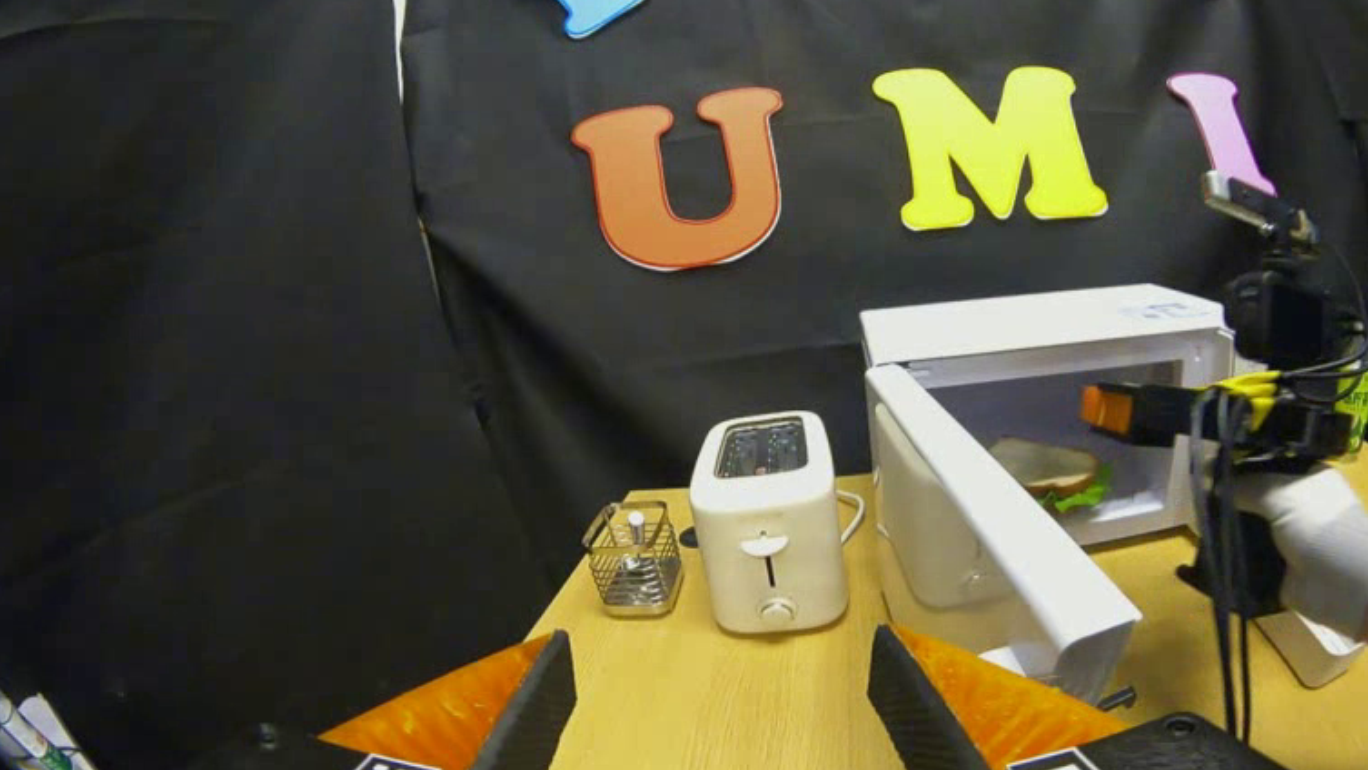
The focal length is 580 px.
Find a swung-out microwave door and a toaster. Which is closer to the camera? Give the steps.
Swung-out microwave door: at (1003, 552), depth ≈ 18.9 cm
Toaster: at (771, 522), depth ≈ 44.1 cm
Compare the depths: 18.9 < 44.1
Closer to the camera: swung-out microwave door
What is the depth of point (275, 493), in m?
0.549
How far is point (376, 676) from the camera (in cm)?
62.8
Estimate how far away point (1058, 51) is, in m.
0.702
